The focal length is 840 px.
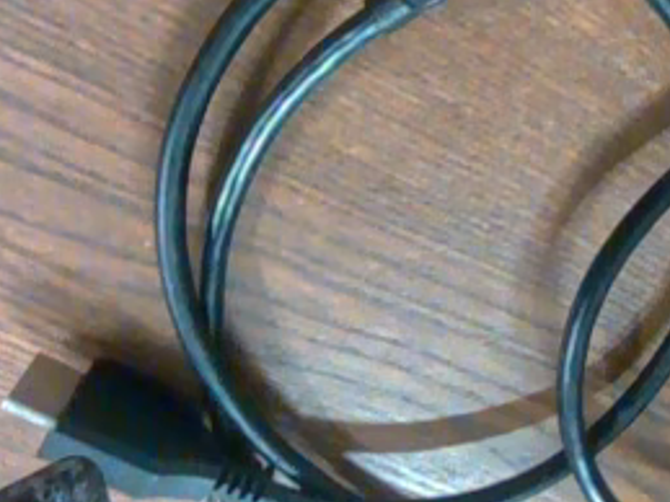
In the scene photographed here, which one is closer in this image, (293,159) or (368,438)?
(293,159)

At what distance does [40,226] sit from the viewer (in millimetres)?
174

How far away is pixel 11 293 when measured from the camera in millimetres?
179

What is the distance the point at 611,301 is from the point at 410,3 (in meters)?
0.080

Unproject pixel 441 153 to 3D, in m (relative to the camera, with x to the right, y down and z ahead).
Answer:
(0.022, -0.020, 0.169)

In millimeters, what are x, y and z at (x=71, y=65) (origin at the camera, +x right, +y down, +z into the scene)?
(-46, -33, 164)

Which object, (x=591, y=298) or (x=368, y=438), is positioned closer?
(x=591, y=298)

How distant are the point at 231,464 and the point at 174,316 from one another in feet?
0.107

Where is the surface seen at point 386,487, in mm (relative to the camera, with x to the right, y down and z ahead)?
(13, 54, 197)

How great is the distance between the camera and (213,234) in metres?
0.170

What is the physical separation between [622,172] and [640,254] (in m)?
0.020

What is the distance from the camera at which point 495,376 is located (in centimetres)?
18.8

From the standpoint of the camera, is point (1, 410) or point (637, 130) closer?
point (637, 130)

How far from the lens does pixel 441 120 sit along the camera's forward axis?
6.57 inches

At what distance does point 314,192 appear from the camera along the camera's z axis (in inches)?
6.78

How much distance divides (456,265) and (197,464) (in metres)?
0.064

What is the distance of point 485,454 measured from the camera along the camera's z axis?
19.5cm

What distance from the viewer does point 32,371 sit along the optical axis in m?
0.184

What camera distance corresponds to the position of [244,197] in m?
0.168

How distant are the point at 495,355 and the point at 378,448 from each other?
0.034 m

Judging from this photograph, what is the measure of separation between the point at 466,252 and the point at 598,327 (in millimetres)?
36
